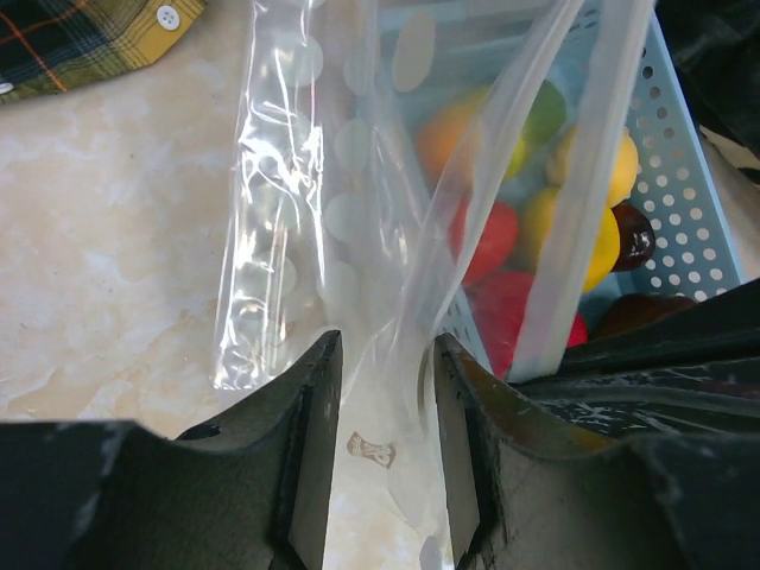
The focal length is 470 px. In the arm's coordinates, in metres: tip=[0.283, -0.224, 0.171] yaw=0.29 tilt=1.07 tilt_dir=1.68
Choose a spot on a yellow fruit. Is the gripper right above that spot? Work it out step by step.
Yellow fruit: pixel (537, 216)
Spot straight below the gripper: (317, 355)
Gap right in the image ≈ 0.134 m
Gap up in the image ≈ 0.088 m
Image right, in the arm's axes = (cos(yaw), sin(yaw)) = (cos(0.29), sin(0.29)) = (0.958, 0.286)
Image up, in the arm's axes = (-sin(yaw), cos(yaw)) = (-0.286, 0.958)
Move = gap right × image right + gap up × image up = 0.134 × (0.958, 0.286) + 0.088 × (-0.286, 0.958) = (0.103, 0.123) m
Goal = tip + move = (0.283, -0.224) + (0.103, 0.123) = (0.386, -0.101) m
Distance to move = √(0.103² + 0.123²) = 0.160 m
Lined up (within 0.02 m)? 0.160 ≥ 0.02, so no
